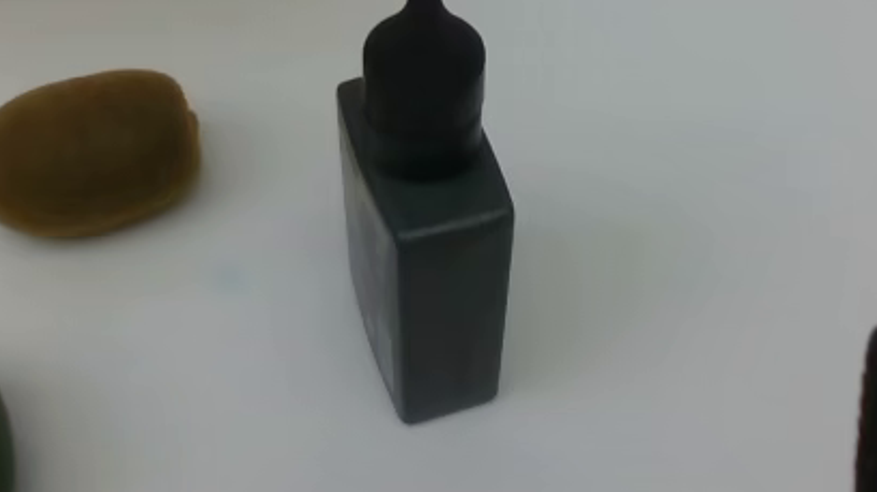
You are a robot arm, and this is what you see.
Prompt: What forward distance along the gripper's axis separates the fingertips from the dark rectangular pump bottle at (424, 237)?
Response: Around 0.192 meters to go.

